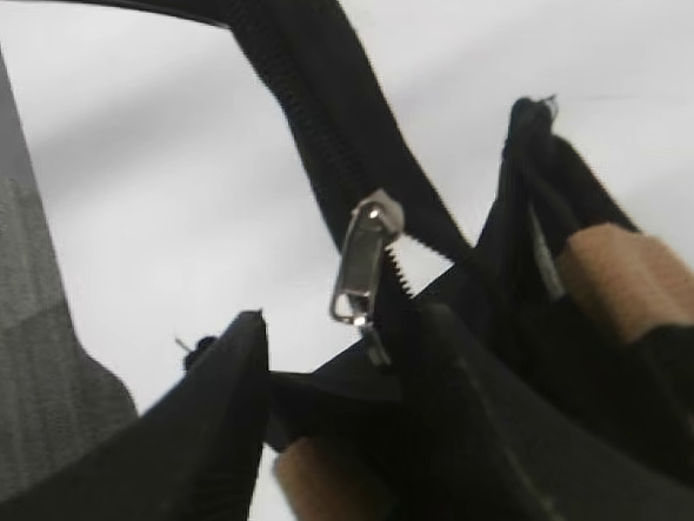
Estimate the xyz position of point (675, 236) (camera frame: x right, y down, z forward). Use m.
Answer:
(0.168, -0.012, 0.296)

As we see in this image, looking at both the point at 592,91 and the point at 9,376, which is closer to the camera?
the point at 592,91

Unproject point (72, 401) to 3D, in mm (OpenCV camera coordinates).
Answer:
(-521, 267, 1117)

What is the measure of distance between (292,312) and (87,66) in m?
0.258

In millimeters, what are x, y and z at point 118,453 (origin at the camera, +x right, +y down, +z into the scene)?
(-28, 24, 72)

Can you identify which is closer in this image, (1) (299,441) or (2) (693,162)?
(1) (299,441)

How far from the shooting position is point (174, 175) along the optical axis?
0.384 metres

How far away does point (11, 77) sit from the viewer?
450 millimetres

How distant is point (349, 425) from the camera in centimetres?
13.1

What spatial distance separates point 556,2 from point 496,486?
1.146ft

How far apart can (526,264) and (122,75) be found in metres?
0.378

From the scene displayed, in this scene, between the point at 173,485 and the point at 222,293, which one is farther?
the point at 222,293

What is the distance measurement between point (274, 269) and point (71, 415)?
943 mm

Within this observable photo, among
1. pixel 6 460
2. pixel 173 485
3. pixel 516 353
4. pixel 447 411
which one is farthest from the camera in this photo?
pixel 6 460

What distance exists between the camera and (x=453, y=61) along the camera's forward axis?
355 mm

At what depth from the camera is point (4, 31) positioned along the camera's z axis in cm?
46.8

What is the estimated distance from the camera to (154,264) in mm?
369

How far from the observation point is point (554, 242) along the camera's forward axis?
0.420 feet

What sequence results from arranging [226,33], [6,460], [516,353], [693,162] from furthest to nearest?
[6,460]
[226,33]
[693,162]
[516,353]

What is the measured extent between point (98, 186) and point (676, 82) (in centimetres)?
36.5

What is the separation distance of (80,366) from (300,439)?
1137mm

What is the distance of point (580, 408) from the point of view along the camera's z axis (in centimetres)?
11.8

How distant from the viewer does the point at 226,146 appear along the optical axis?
0.380 m
